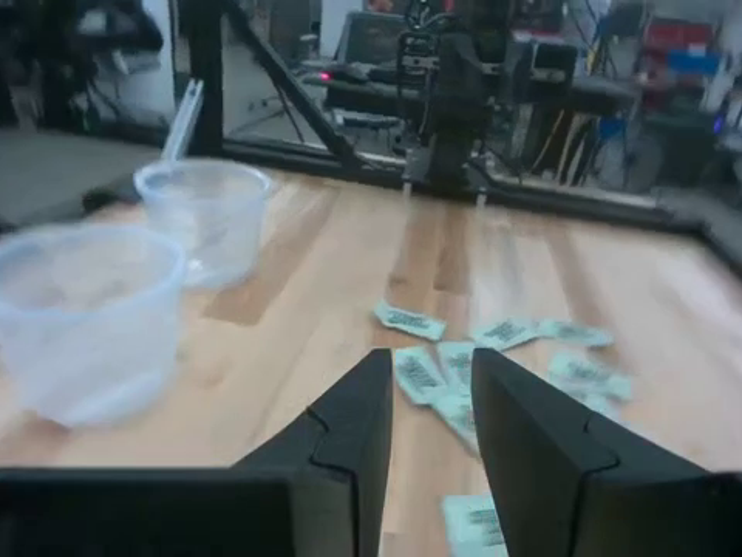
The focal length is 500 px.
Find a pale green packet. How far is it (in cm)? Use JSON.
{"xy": [402, 319], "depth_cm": 41.9}
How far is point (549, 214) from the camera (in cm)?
72.8
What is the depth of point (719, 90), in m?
4.07
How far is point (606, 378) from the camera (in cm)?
38.2
